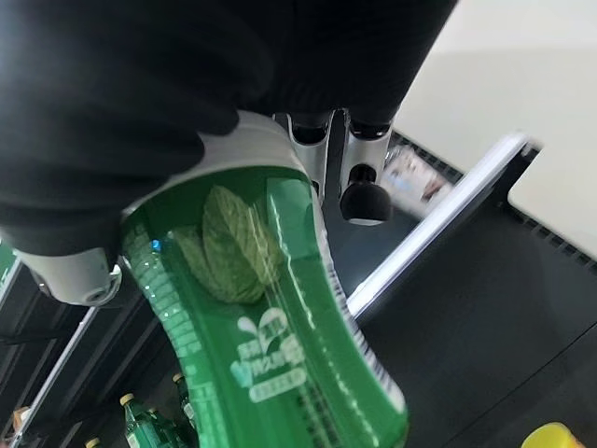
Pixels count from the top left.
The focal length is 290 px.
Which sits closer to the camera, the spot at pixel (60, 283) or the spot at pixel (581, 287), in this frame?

the spot at pixel (60, 283)

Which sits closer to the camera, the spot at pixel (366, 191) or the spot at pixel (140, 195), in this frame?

the spot at pixel (140, 195)

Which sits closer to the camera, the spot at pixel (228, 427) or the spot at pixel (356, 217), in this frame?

the spot at pixel (228, 427)

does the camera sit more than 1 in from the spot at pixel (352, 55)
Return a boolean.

true

